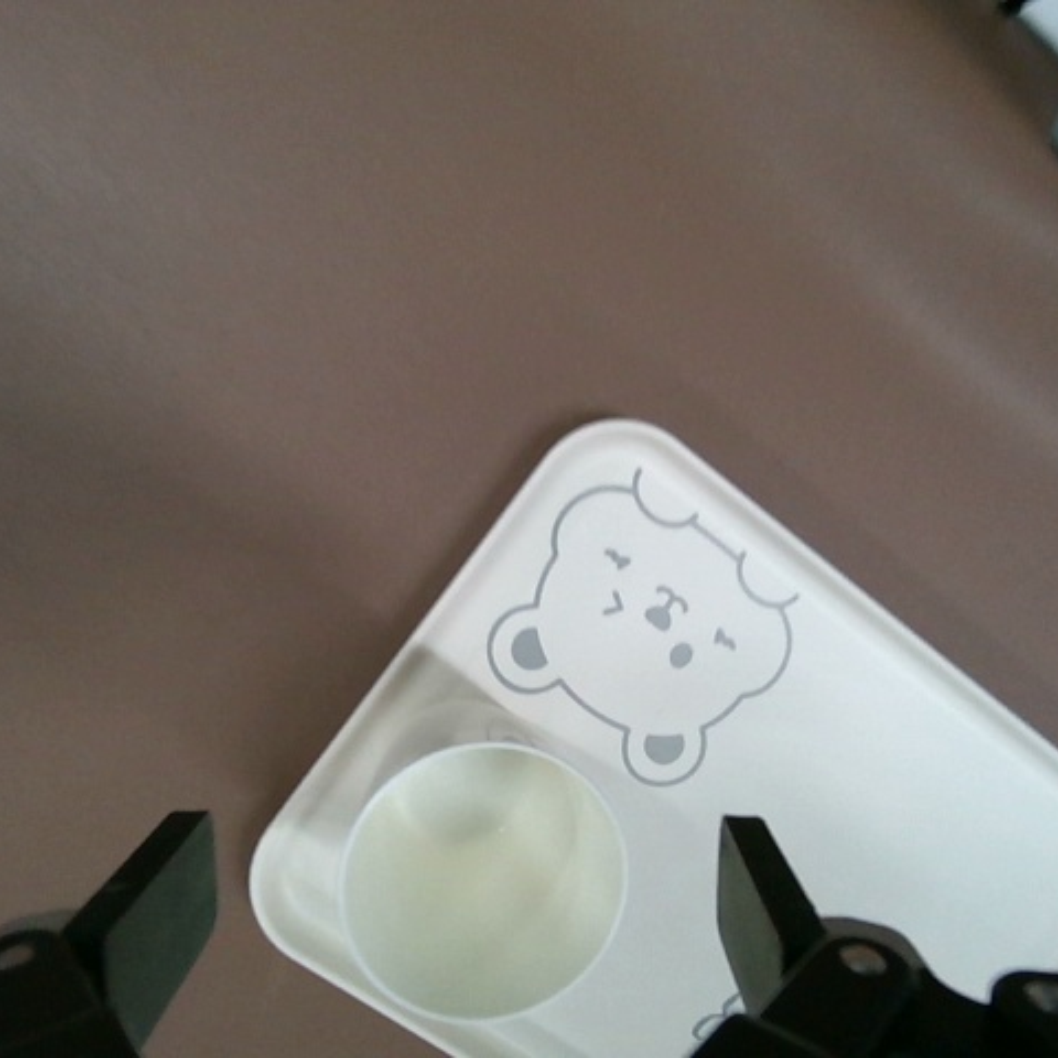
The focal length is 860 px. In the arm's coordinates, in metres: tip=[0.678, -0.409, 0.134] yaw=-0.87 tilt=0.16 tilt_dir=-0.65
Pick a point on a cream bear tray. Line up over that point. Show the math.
Cream bear tray: at (913, 750)
Spot straight below the gripper: (430, 699)
Error right in the image ~ 0.184 m
Error up in the image ~ -0.031 m
Image right, in the arm's axes = (cos(yaw), sin(yaw)) = (cos(-0.87), sin(-0.87)) = (0.645, -0.764)
Image up, in the arm's axes = (-sin(yaw), cos(yaw)) = (0.764, 0.645)
Move = error right * image right + error up * image up = 0.184 * (0.645, -0.764) + (-0.031) * (0.764, 0.645) = (0.095, -0.161) m
Goal = tip + move = (0.678, -0.409) + (0.095, -0.161) = (0.773, -0.570) m
Length of the move = sqrt(0.095**2 + (-0.161)**2) = 0.187 m
Lined up before the move (within 0.02 m)? 0.187 >= 0.02, so no
